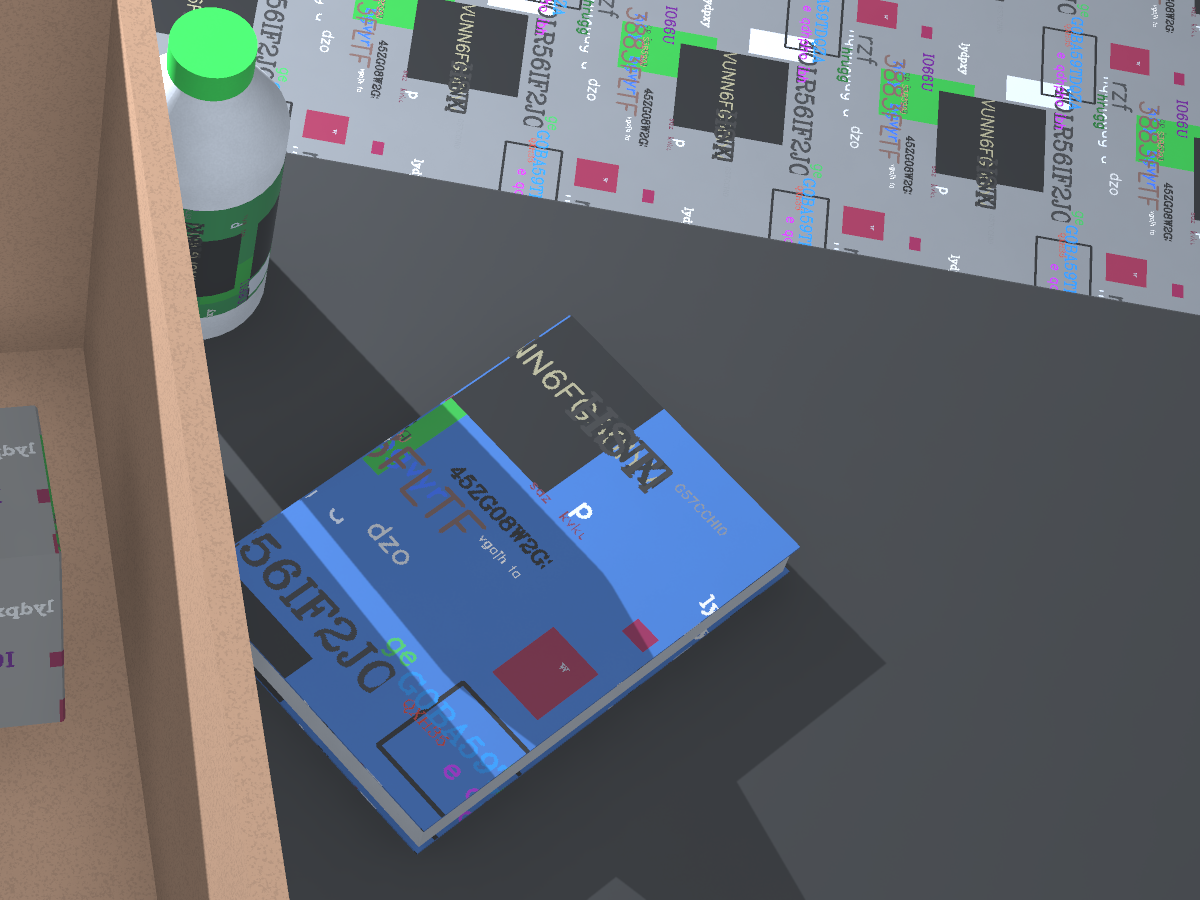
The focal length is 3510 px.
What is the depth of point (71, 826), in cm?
117.8
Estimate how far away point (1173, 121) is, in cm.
238.0
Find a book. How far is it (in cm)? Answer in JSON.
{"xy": [497, 579], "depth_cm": 123.7}
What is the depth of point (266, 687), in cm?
122.0
